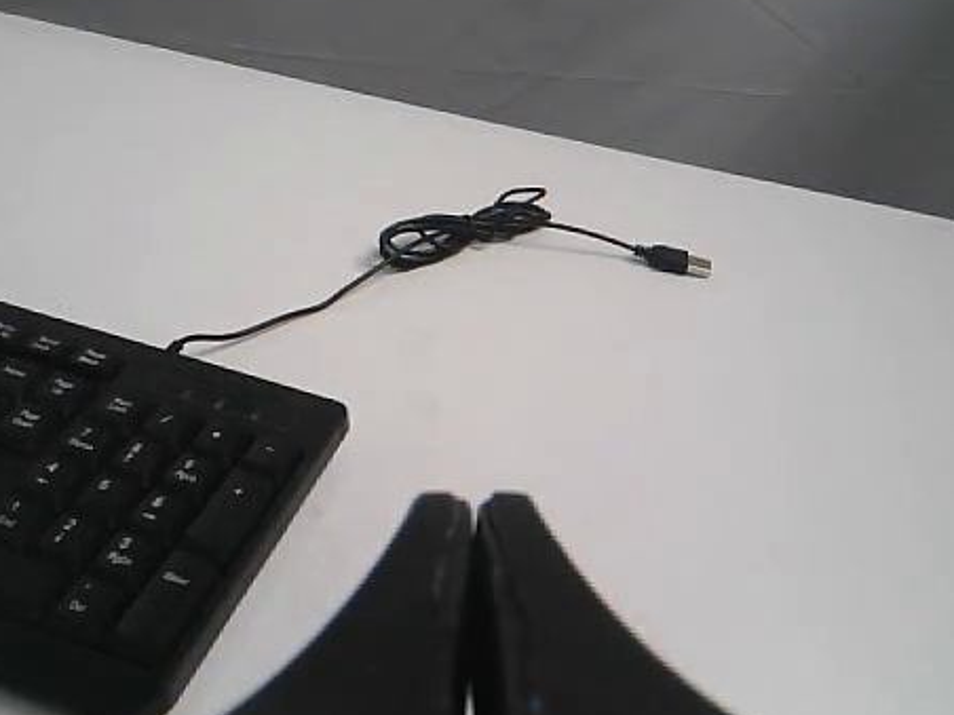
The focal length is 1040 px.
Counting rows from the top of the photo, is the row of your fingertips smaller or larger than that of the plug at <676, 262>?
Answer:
larger
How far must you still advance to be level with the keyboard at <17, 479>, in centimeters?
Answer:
19.2 centimeters
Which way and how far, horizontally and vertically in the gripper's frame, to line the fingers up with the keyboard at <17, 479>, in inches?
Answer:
5.4 inches to the left, 3.3 inches down
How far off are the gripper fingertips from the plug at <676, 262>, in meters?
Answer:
0.430 meters
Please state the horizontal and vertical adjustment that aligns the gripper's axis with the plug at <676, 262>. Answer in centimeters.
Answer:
11.4 centimeters to the right, 7.8 centimeters down
